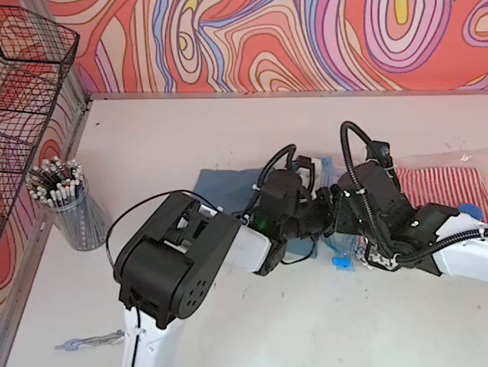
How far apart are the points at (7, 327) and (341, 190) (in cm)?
67.7
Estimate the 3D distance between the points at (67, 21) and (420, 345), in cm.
94.2
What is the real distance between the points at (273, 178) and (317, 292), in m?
0.24
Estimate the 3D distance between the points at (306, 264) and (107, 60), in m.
0.67
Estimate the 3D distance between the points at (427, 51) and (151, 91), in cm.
65.6
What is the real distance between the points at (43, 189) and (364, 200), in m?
0.52
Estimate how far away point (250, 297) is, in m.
0.92
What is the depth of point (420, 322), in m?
0.90
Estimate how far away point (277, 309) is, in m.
0.92
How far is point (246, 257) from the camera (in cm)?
76.3
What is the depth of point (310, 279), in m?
0.94
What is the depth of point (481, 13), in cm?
111.1
